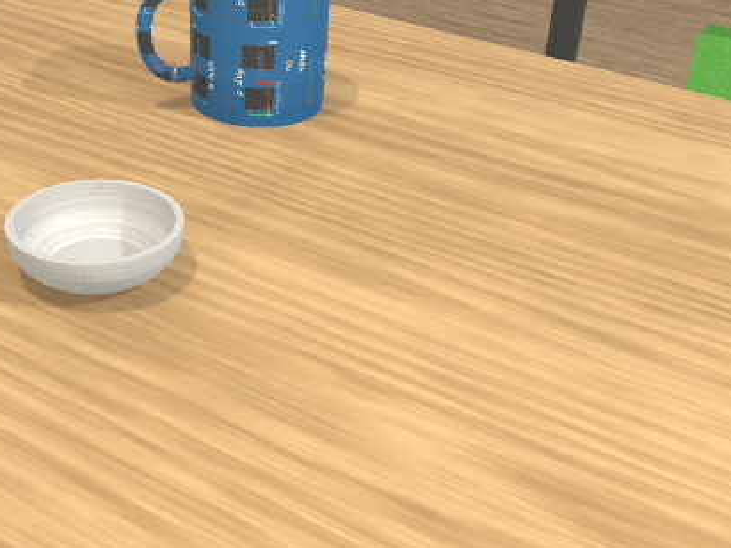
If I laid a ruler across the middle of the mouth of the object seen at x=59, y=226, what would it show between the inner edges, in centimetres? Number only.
8
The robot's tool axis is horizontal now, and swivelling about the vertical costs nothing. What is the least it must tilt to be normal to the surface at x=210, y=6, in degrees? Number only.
0
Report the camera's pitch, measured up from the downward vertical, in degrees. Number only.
59
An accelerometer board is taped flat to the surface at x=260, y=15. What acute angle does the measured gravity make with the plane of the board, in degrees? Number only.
0
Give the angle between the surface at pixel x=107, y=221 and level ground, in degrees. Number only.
46
